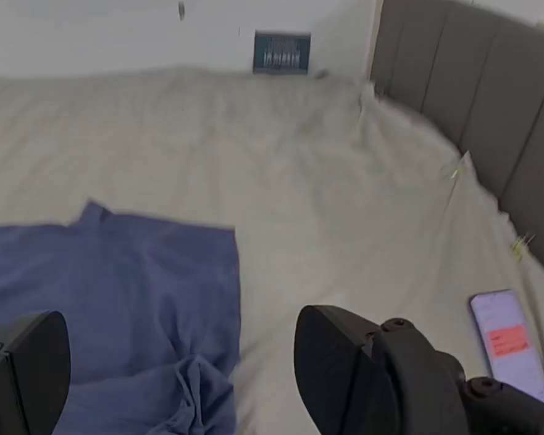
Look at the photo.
Which of these two is further from the camera: the point at x=44, y=380, the point at x=389, y=271?
(A) the point at x=44, y=380 (B) the point at x=389, y=271
Answer: (B) the point at x=389, y=271
The point at x=262, y=248 nearer to the lens than the point at x=360, y=140?
(A) No (B) Yes
Answer: (B) Yes
distance the point at x=278, y=253 and the point at x=360, y=140
(A) 51.3 cm (B) 33.7 cm
Answer: (B) 33.7 cm
Between the point at x=435, y=62 and the point at x=461, y=74, how far is it?
(A) 18.1 cm (B) 34.5 cm (C) 9.5 cm (D) 5.0 cm
Answer: (C) 9.5 cm
distance from camera to the point at x=461, y=74?
(A) 120.1 cm (B) 84.3 cm (C) 171.0 cm (D) 59.1 cm
Answer: (D) 59.1 cm
what is distance of the point at x=435, y=62 to the camera
(A) 19.2 cm (B) 66.5 cm (C) 35.7 cm
Answer: (B) 66.5 cm
Distance from the point at x=389, y=271 to the point at x=262, y=248?
(A) 16.3 cm (B) 11.3 cm
Answer: (A) 16.3 cm
